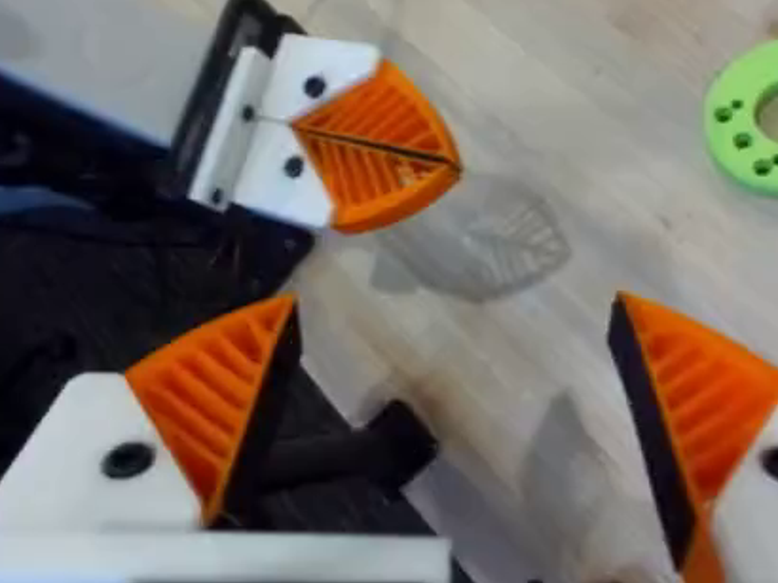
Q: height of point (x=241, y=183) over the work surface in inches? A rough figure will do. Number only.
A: 7
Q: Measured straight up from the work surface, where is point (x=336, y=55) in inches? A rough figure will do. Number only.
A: 7
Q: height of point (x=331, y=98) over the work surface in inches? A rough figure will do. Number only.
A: 7
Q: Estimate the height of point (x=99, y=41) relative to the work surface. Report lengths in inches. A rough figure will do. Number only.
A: 9
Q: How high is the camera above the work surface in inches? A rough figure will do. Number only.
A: 17
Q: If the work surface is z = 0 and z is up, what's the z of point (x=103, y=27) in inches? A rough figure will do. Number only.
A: 9
